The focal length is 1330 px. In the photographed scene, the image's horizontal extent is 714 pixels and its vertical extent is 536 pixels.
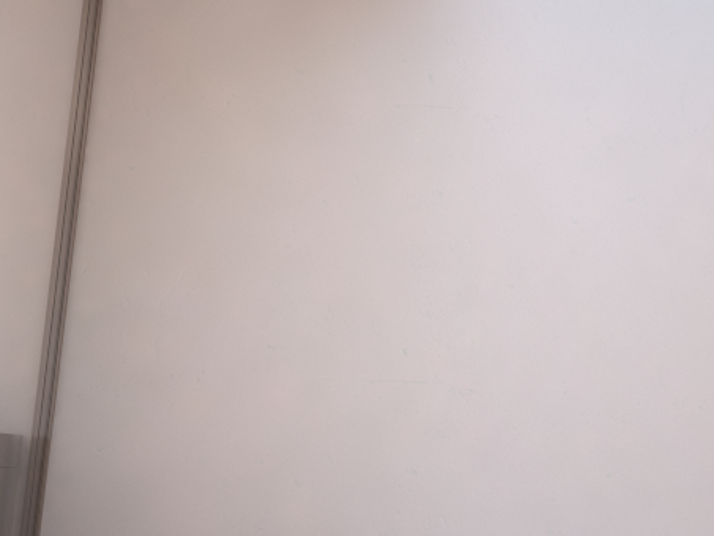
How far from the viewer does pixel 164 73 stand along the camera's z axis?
15.1 feet

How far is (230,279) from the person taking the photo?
4.44 m

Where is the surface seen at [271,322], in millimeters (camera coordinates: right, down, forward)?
(-248, 173, 4388)

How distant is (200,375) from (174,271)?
1.11ft

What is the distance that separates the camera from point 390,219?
4363mm

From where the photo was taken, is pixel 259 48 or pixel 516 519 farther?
pixel 259 48

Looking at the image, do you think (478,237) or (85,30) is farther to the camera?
(85,30)

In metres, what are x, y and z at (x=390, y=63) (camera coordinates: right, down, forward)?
(0.10, -0.65, 4.45)

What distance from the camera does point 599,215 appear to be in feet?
13.8

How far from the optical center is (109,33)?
15.3ft

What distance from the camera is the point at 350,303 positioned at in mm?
4343

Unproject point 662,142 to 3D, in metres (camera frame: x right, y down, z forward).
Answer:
(0.94, -0.41, 4.21)

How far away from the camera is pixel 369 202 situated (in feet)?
14.4

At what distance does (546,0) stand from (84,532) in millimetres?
2157

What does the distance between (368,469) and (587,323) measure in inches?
31.6

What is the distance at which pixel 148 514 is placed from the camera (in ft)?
14.3

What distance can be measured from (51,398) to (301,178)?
0.99 metres

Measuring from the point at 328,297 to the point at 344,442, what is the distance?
0.46 m

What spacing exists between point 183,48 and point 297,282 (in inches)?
33.0

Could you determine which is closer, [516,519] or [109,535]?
[516,519]

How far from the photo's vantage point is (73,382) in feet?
14.8
